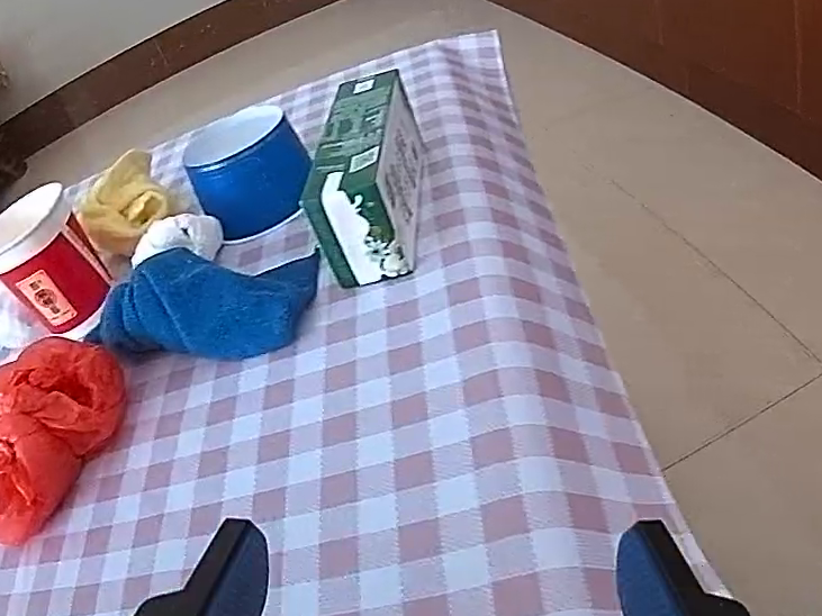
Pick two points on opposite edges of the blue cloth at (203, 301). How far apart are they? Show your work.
Physical span ~ 4.6 cm
Opposite edges: (201, 356), (205, 259)
Apparent span = sqrt((205 - 201)**2 + (356 - 259)**2) = 97 px
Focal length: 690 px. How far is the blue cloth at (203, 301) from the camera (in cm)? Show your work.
Distance from the camera = focal length * physical span / apparent span = 690 * 4.6 / 97 = 32.7 cm
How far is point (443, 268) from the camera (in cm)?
32.0
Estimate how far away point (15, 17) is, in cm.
207.5
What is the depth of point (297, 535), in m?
0.238
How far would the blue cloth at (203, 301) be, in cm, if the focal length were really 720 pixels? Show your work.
Distance from the camera = focal length * physical span / apparent span = 720 * 4.6 / 97 = 34.1 cm
